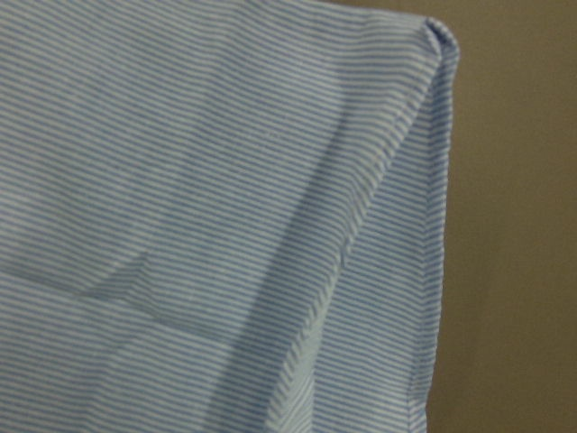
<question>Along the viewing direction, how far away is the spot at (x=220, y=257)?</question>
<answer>15.8 centimeters</answer>
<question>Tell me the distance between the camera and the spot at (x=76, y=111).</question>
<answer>14.5 centimeters</answer>
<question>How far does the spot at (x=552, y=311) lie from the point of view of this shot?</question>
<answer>19.5 centimeters</answer>
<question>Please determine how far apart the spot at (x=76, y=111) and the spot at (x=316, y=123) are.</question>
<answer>8.8 centimeters</answer>
